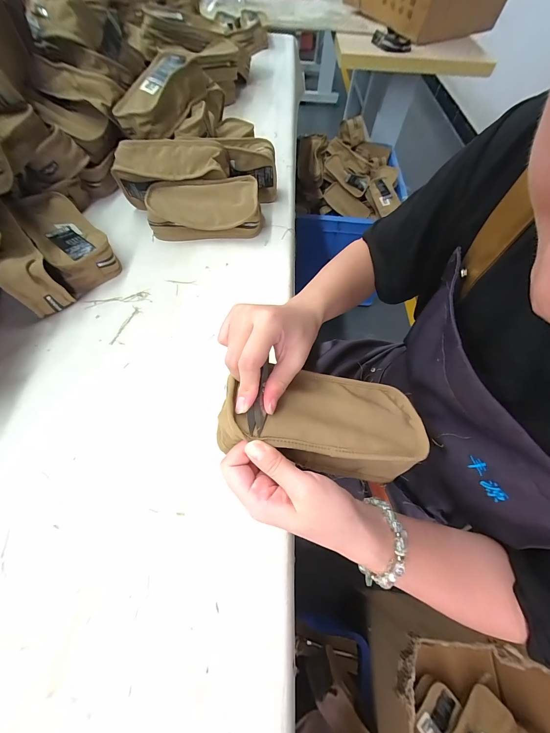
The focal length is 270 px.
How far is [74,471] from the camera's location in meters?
0.297

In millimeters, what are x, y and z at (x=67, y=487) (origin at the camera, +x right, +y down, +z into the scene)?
(-219, 128, 290)

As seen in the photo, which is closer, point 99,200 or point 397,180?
point 99,200

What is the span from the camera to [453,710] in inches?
26.13

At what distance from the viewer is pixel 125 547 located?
264 millimetres

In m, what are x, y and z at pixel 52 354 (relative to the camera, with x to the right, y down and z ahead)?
(-0.298, -0.017, 0.366)

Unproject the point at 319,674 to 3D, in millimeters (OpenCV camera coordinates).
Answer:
(91, 626, 557)

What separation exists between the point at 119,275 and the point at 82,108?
36.1cm

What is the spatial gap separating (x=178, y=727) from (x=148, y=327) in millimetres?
393

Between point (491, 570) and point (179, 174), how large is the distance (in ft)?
2.134

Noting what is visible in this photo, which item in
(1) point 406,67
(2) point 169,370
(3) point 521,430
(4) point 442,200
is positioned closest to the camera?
(3) point 521,430

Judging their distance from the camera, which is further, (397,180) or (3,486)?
(397,180)

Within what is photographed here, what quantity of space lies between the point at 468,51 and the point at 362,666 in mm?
1902

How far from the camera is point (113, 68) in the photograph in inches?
19.80

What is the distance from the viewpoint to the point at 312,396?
255 millimetres

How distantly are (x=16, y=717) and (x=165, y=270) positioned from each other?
486 mm

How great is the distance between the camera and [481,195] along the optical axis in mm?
221

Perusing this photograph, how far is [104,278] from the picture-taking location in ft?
1.409

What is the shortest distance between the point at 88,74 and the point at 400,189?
100.9cm

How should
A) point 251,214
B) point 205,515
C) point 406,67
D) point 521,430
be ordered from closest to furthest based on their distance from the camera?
point 521,430
point 205,515
point 251,214
point 406,67

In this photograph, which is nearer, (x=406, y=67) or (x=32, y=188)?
(x=32, y=188)

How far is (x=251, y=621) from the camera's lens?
0.241 m

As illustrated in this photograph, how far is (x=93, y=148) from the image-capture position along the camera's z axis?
0.512 m
